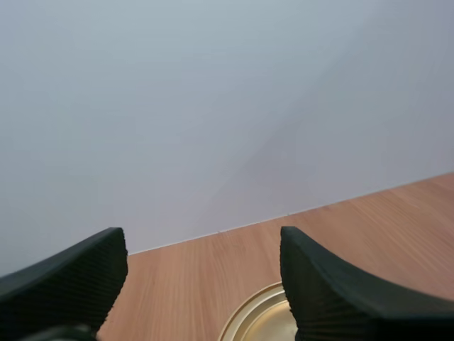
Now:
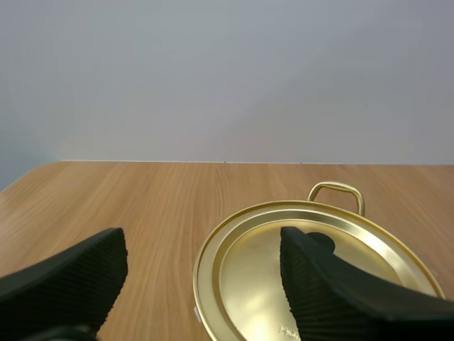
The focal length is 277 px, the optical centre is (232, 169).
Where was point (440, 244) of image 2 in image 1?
[428, 274]
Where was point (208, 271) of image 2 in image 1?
out of view
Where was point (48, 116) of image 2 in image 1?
[46, 234]
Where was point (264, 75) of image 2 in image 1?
[232, 151]
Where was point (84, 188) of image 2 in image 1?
hidden
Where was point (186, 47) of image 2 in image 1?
[158, 146]
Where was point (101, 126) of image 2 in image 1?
[97, 230]
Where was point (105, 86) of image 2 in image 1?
[93, 196]
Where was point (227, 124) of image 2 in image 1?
[211, 199]
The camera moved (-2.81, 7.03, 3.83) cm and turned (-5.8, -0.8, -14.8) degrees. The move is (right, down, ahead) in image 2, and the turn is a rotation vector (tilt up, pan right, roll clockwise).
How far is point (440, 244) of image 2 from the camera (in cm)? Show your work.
Match in image 1: (428, 274)
Lens distortion: small
With the camera's turn undone = (428, 274) rotated by (5.8, 0.8, 14.8) degrees = (397, 289)
Parallax in y = 289 - 244 = 45 px
Pixels from centre = 289 - 169 = 120 px
Depth = (focal length · move down - pixels from centre · move ahead) / parallax = (277 · 7.03 - 120 · 3.83) / 45 = (1947.31 - 459.6) / 45 = 1487.71 / 45 = 33.1 cm
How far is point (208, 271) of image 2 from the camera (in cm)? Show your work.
Match in image 1: out of view, so can't triangulate
Estimated depth ≈ 20.2 cm
